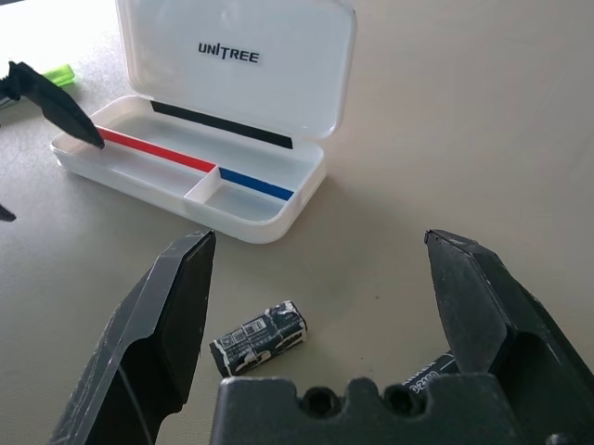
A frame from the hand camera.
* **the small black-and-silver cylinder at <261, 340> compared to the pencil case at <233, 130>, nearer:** the small black-and-silver cylinder
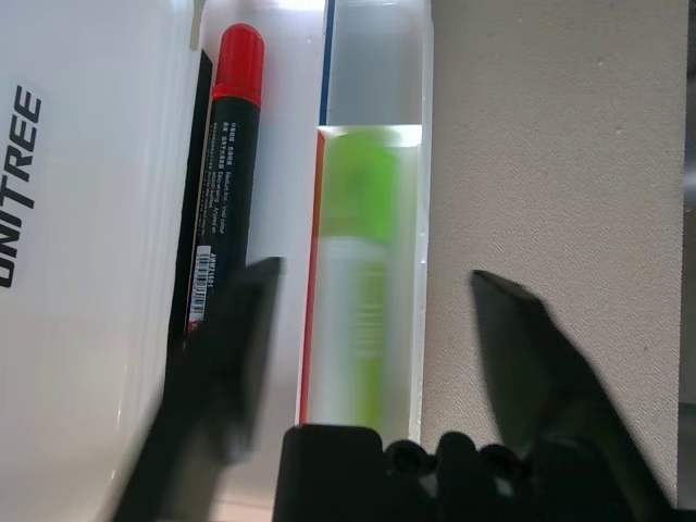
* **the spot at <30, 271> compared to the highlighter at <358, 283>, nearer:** the spot at <30, 271>
